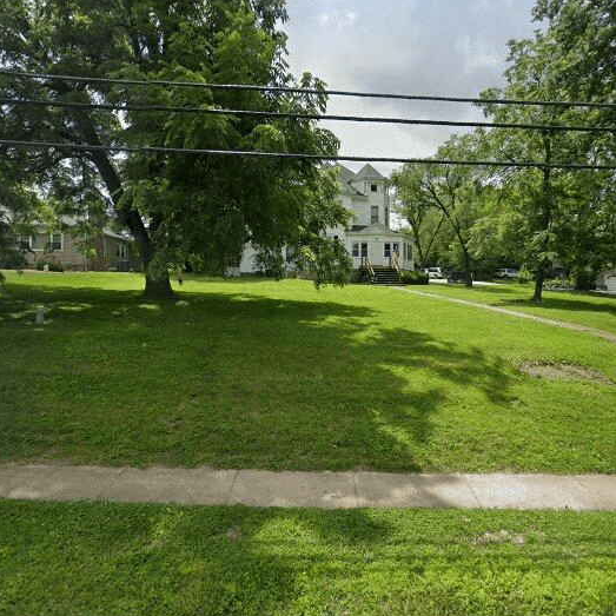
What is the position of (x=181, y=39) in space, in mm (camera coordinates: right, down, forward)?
(-3088, -6614, 9454)

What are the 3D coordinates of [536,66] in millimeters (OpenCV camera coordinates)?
(12449, -13162, 20552)

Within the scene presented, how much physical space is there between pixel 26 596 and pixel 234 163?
871cm

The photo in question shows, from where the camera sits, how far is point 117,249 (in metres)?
39.5

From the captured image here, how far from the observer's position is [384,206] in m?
44.0

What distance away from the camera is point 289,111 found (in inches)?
400

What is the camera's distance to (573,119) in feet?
59.0

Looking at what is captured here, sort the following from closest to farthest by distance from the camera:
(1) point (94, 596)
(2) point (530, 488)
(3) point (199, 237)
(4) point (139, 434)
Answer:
(1) point (94, 596) → (2) point (530, 488) → (4) point (139, 434) → (3) point (199, 237)

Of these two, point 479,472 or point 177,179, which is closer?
point 479,472

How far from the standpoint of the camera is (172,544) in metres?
3.44

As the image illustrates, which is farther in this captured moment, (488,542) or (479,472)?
(479,472)

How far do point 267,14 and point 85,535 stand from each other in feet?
49.7

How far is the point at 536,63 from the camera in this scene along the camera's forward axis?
20.5 meters

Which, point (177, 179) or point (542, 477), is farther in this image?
point (177, 179)

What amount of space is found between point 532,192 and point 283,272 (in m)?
15.7

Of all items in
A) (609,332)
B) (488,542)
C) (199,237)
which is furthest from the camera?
(609,332)

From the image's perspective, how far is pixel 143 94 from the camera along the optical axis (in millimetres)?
9712

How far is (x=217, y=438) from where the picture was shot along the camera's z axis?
541cm

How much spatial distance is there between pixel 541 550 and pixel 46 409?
6.45 metres

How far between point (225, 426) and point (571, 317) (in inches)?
583

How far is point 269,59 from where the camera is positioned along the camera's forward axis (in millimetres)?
9982

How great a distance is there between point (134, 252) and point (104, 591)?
15.0m

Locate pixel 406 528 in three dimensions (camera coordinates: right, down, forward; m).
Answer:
(0.91, 1.99, 3.67)
